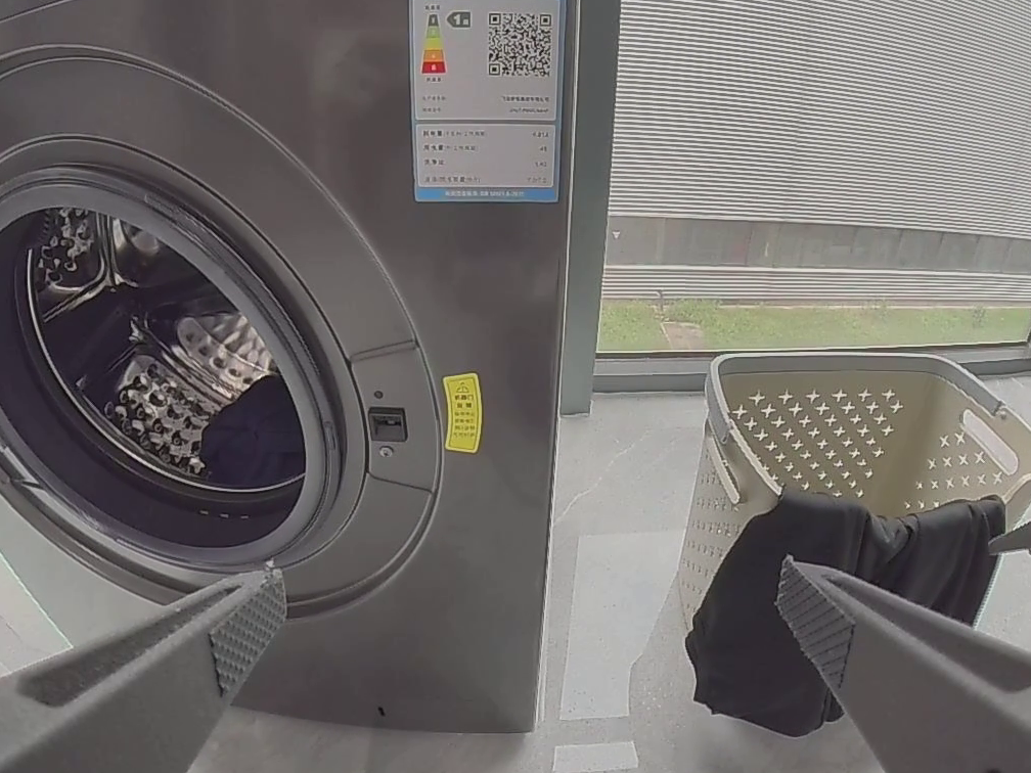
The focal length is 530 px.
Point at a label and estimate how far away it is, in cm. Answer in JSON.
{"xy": [484, 17], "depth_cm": 20.7}
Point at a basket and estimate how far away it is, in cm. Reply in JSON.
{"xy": [893, 433], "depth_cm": 64.4}
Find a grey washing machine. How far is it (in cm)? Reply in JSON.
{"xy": [197, 78], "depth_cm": 21.5}
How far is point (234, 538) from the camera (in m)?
0.379
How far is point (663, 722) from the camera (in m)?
0.518
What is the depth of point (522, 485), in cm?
32.0
